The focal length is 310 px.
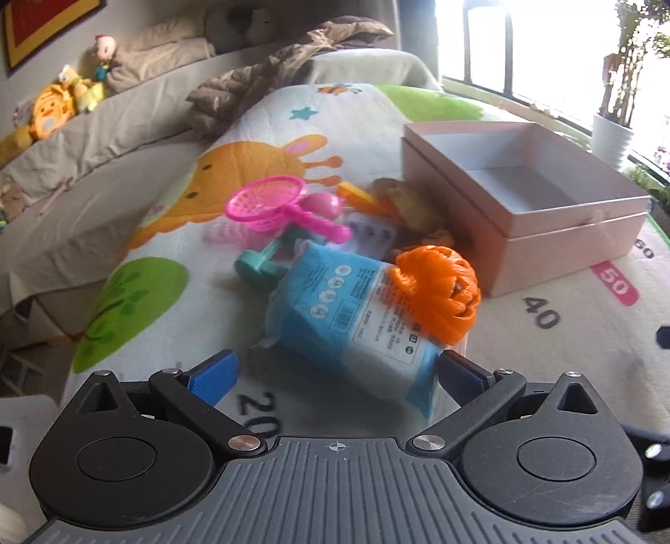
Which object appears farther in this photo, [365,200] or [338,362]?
[365,200]

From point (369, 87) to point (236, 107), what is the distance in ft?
1.505

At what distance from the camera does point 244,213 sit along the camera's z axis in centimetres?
28.4

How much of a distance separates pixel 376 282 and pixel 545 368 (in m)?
0.122

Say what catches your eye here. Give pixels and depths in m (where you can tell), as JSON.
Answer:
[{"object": "pink toy net", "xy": [272, 203]}, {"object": "small card", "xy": [373, 234], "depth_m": 0.252}, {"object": "teal toy", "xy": [256, 266], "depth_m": 0.223}, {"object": "orange pumpkin toy", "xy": [438, 291], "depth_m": 0.150}]

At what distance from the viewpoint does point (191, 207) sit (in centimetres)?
35.7

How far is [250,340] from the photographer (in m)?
0.205

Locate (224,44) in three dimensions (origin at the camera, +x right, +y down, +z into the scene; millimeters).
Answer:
(-445, -935, 951)

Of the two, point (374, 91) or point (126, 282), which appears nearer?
point (126, 282)

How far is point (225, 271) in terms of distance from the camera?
260mm

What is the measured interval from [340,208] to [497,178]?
0.213 meters

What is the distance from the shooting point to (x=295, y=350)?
6.95 inches

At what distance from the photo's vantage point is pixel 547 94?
74.35 inches

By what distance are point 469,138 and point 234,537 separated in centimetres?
39.4

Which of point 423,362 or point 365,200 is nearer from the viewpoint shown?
point 423,362

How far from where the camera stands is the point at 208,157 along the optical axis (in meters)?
0.429

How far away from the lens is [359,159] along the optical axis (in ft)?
1.299

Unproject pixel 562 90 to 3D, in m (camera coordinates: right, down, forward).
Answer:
(1.860, -1.527, 1.723)
